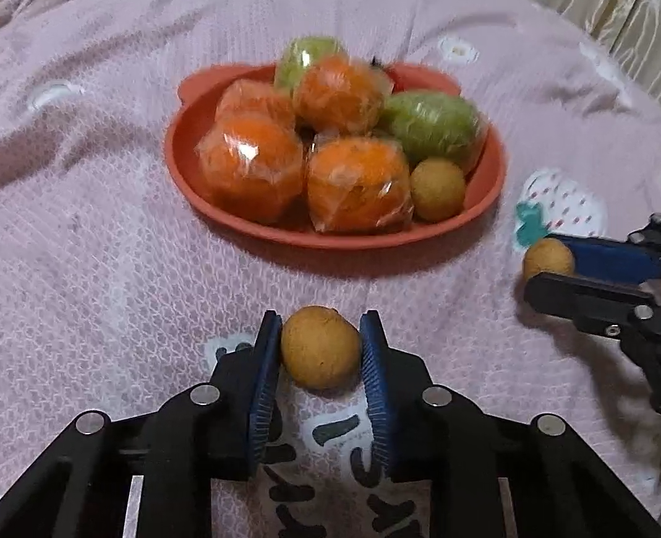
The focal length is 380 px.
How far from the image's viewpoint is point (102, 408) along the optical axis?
0.336 ft

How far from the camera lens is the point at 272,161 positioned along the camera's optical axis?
4.98 inches

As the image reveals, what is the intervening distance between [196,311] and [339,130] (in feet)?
0.289

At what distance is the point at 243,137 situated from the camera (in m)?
0.126

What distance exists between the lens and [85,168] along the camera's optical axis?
14.8 cm

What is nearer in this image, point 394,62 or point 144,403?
point 144,403

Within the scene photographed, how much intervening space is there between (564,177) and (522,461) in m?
0.186

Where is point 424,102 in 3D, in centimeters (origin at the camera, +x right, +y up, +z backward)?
(4.2, 7.2, -15.2)

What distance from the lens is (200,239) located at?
0.448ft

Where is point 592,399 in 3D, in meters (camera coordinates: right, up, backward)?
(0.116, -0.060, -0.133)

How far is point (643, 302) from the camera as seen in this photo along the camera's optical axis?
0.105 meters

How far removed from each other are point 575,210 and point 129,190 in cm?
23.1

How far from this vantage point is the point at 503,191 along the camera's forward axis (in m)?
0.176

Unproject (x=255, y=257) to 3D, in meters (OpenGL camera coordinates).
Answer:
(-0.027, 0.004, -0.138)

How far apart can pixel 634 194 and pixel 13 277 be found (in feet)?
1.191

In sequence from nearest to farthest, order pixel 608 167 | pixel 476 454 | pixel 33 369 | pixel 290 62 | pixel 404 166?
1. pixel 476 454
2. pixel 33 369
3. pixel 404 166
4. pixel 290 62
5. pixel 608 167

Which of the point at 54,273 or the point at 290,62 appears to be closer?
the point at 54,273

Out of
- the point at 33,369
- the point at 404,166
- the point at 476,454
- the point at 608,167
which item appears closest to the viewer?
the point at 476,454

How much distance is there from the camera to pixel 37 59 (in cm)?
15.7

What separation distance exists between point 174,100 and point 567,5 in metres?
1.511

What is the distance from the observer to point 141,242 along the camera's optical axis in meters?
0.132

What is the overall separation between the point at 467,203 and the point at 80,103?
0.629 ft
